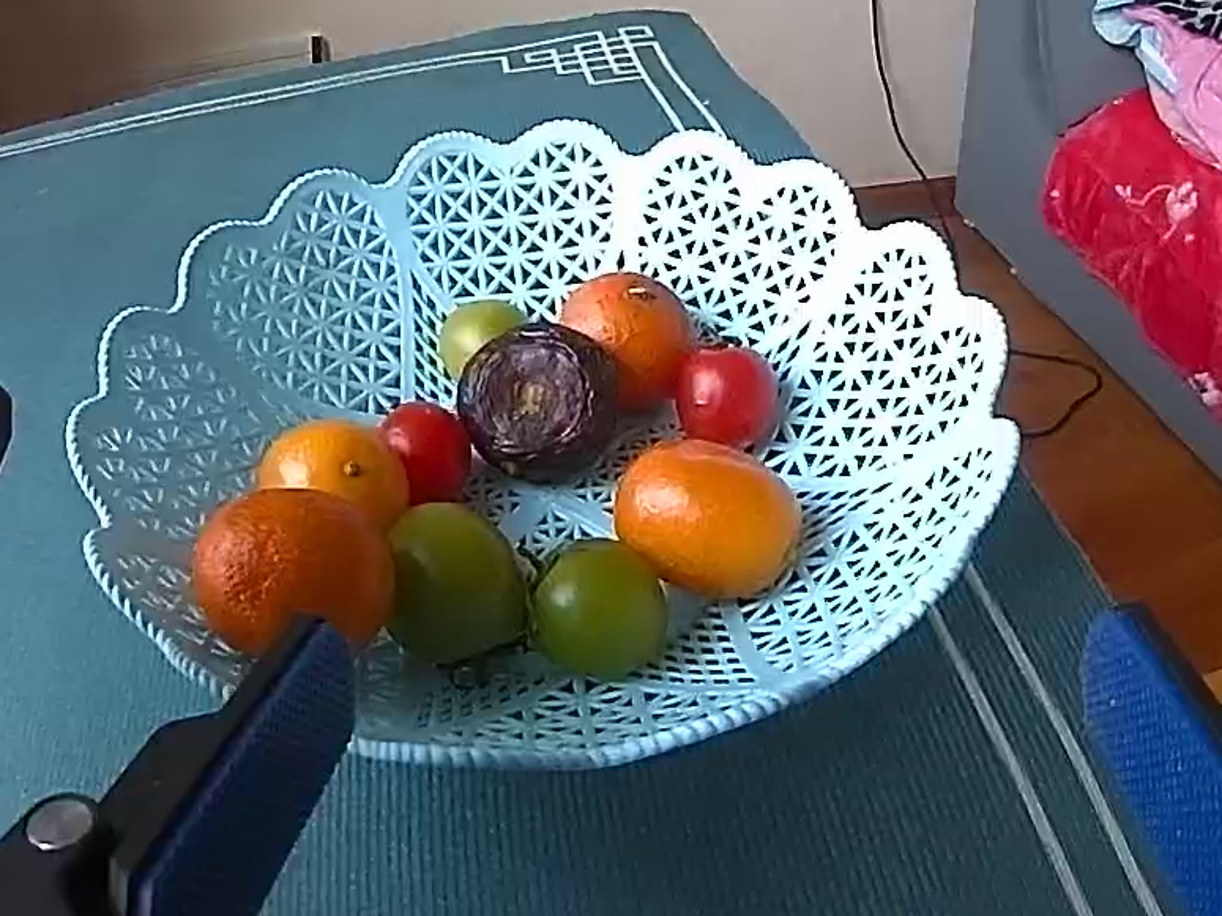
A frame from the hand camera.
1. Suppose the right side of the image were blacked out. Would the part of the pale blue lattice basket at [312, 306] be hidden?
no
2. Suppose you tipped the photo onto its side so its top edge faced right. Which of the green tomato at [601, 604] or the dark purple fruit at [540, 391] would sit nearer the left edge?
the green tomato
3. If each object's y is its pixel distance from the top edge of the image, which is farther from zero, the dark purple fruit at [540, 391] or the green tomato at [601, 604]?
the green tomato
